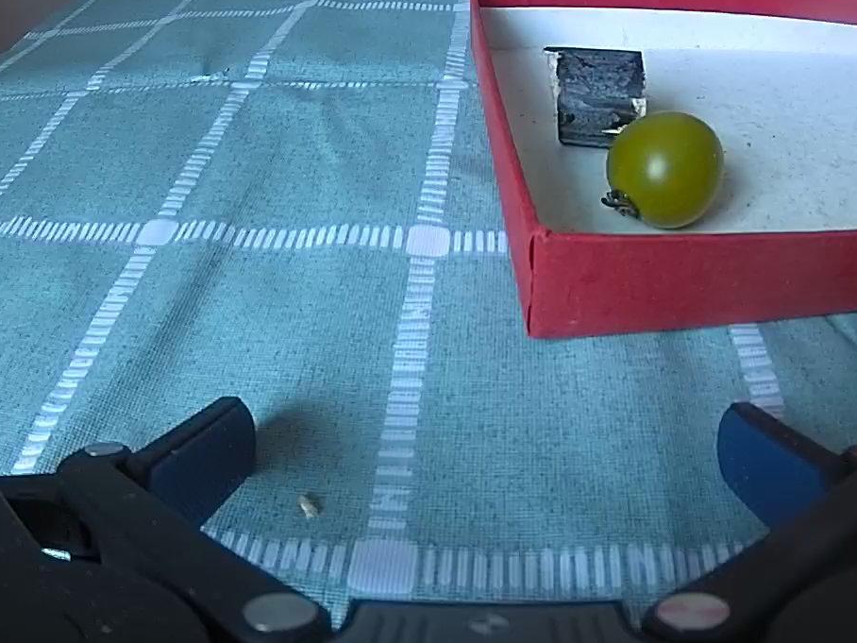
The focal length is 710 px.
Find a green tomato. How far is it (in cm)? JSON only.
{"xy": [662, 159], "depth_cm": 19.6}
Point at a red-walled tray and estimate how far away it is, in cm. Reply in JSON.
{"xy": [730, 52], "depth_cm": 32.3}
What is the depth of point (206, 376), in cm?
16.9
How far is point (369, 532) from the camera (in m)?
0.137
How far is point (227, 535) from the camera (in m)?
0.133
